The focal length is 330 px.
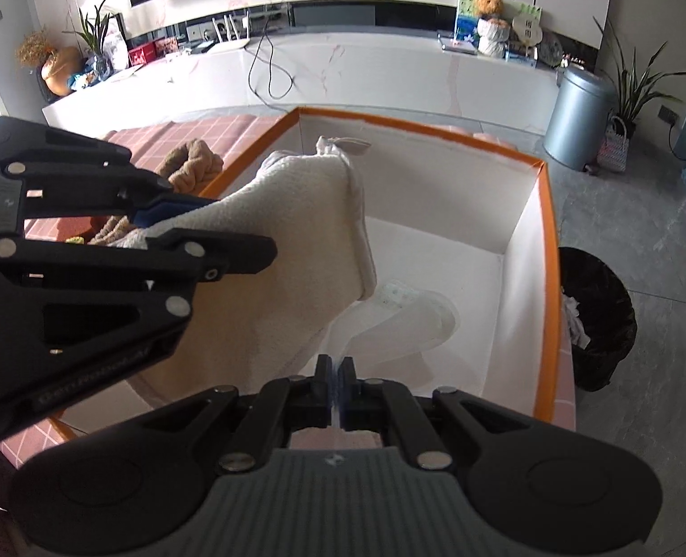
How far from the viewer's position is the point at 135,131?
543 mm

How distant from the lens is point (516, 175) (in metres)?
0.234

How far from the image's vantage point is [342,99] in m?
1.361

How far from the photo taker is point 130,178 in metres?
0.116

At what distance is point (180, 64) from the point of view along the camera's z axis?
1259 millimetres

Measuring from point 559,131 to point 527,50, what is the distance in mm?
409

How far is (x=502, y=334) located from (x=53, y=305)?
26.4cm

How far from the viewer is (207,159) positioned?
35.2 cm

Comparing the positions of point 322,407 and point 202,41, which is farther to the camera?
point 202,41

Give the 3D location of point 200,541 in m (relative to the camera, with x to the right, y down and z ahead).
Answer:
(-0.020, 0.038, 0.034)

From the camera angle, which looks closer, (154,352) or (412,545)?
(412,545)

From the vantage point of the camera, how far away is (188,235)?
10.7 cm

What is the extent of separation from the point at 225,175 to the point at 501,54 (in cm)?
147.5

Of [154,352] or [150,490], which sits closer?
[150,490]

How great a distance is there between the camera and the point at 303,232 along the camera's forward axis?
15.5 cm

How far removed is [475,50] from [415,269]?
136.6 centimetres

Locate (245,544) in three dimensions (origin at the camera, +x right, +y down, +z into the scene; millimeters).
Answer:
(-14, 38, 35)

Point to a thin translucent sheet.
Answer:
(413, 314)
